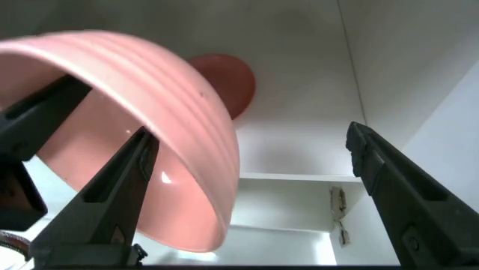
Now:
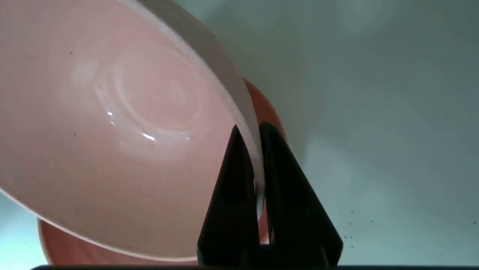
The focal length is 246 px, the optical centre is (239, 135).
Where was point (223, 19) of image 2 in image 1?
[225, 35]
